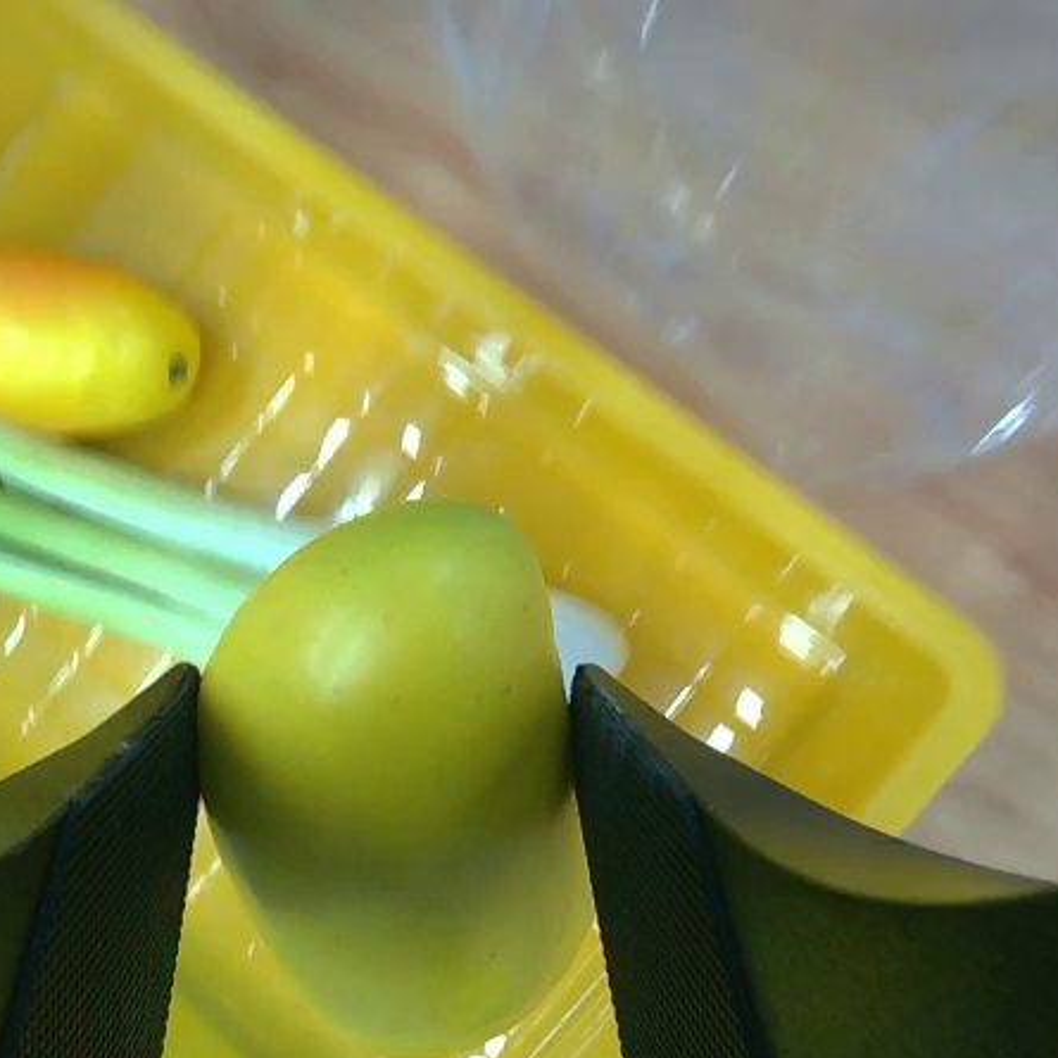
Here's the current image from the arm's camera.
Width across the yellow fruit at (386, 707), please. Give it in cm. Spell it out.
Five centimetres.
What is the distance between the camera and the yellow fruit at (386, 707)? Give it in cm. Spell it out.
Twelve centimetres.
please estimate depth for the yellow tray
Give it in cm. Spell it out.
Thirty-one centimetres.
